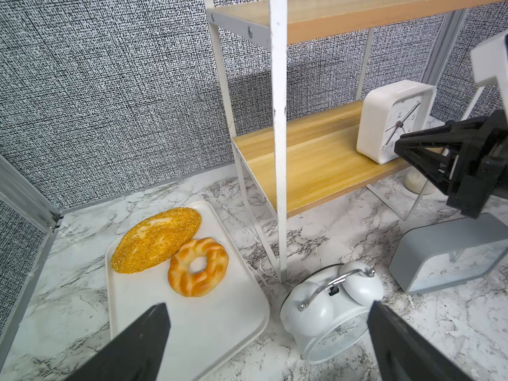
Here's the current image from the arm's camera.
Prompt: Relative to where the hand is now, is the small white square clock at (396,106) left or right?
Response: Easy: right.

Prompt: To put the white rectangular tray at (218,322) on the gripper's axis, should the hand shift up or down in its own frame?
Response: Shift down.

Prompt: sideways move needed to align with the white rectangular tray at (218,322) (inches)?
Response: 2.8 inches left, more or less.

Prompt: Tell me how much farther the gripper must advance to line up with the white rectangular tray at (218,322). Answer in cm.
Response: Roughly 14.3 centimeters.

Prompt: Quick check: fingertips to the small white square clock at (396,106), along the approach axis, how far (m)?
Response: It's 0.212 meters.

